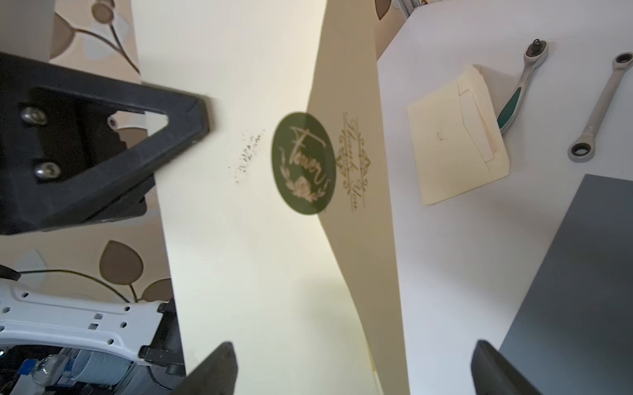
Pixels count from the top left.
Roughly how much farther back than point 111,92 is point 446,289?
15.6 cm
Roughly how much farther back than point 102,186 is point 428,23?
45.8 cm
Depth reading at point 68,113?
14.9 cm
does point 229,155 exceed 20 cm in distance from the camera
no
